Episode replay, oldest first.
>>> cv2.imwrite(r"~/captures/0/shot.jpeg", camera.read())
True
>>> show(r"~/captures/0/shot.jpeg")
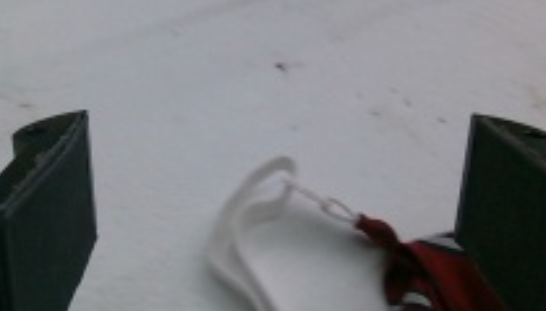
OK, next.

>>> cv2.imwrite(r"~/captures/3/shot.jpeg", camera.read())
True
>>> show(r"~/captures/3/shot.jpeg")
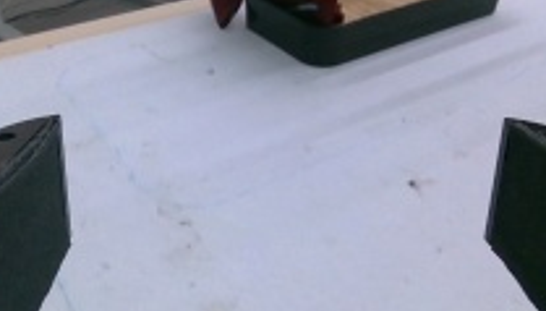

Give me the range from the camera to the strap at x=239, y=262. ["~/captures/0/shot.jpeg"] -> Around 17.8 cm
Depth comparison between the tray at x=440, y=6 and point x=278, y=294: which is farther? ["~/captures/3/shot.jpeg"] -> The tray at x=440, y=6
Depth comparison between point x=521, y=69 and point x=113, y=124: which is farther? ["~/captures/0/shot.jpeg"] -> Point x=521, y=69
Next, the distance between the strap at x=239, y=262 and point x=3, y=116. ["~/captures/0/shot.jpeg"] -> Around 11.9 cm
